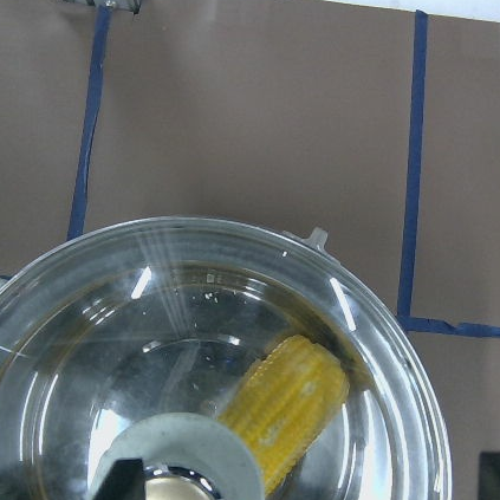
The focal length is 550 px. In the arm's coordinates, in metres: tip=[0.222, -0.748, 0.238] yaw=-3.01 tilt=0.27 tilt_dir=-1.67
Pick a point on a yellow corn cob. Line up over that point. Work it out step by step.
Yellow corn cob: pixel (286, 398)
Where the gripper would land: (275, 415)
Gap right in the picture ≈ 0.006 m
Gap up in the picture ≈ 0.009 m
Picture right, in the arm's axes = (cos(yaw), sin(yaw)) = (cos(-3.01), sin(-3.01)) = (-0.991, -0.131)
Picture up, in the arm's axes = (-sin(yaw), cos(yaw)) = (0.131, -0.991)
Move = gap right × picture right + gap up × picture up = 0.006 × (-0.991, -0.131) + 0.009 × (0.131, -0.991) = (-0.005, -0.010) m
Target = tip + move = (0.222, -0.748) + (-0.005, -0.010) = (0.217, -0.758) m
Length of the move = √((-0.005)² + (-0.010)²) = 0.011 m
Lined up before the move (within 0.02 m)? 0.011 < 0.02, so yes
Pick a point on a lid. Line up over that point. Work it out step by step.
Lid: pixel (144, 318)
Where the gripper would land: (275, 415)
Gap right in the picture ≈ -0.077 m
Gap up in the picture ≈ 0.057 m
Picture right, in the arm's axes = (cos(yaw), sin(yaw)) = (cos(-3.01), sin(-3.01)) = (-0.991, -0.131)
Picture up, in the arm's axes = (-sin(yaw), cos(yaw)) = (0.131, -0.991)
Move = gap right × picture right + gap up × picture up = -0.077 × (-0.991, -0.131) + 0.057 × (0.131, -0.991) = (0.084, -0.046) m
Target = tip + move = (0.222, -0.748) + (0.084, -0.046) = (0.306, -0.794) m
Length of the move = √(0.084² + (-0.046)²) = 0.096 m
Lined up before the move (within 0.02 m)? 0.096 ≥ 0.02, so no
